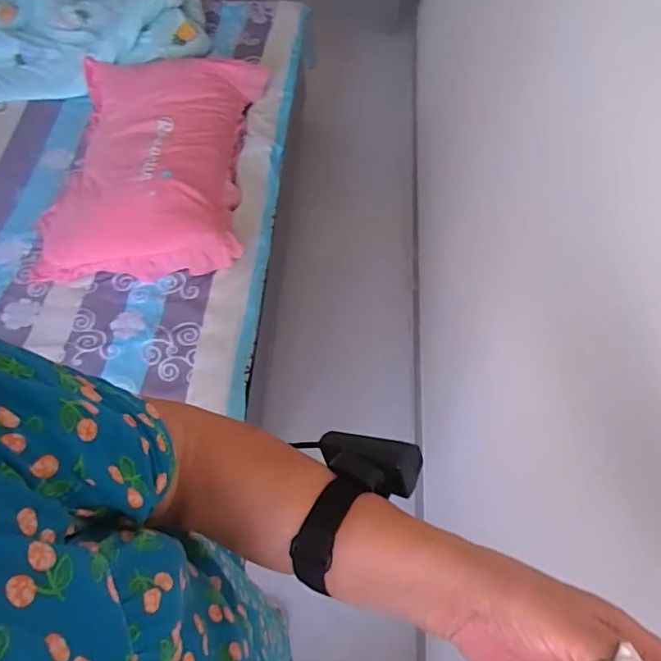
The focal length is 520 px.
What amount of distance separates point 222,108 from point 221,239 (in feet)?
1.34

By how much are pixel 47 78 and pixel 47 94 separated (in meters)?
0.06

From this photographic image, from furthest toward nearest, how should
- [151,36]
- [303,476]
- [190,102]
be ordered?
[151,36] → [190,102] → [303,476]

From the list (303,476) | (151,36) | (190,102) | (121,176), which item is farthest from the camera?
(151,36)

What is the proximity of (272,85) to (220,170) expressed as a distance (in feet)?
1.25

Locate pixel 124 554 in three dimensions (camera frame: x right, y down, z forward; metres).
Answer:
(-0.101, 0.109, 0.252)

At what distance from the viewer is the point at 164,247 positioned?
41.12 inches

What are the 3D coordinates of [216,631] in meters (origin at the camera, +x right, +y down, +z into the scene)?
(-0.072, 0.191, 0.329)

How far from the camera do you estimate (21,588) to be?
19.6 cm

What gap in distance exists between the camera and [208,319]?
102.5 centimetres

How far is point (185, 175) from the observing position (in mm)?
1135

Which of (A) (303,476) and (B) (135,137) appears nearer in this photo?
(A) (303,476)

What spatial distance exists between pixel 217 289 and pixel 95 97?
696mm

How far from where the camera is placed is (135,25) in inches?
55.10

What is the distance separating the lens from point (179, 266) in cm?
107.0

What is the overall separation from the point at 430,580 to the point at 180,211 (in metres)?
0.93

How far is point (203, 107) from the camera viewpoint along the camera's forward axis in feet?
4.06

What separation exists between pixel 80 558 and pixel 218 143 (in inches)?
43.42

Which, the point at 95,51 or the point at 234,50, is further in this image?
the point at 234,50

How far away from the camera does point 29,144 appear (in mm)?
1299

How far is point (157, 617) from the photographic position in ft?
0.80

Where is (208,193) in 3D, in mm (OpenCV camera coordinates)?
(-267, -302, 1138)

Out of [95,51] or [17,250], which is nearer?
[17,250]
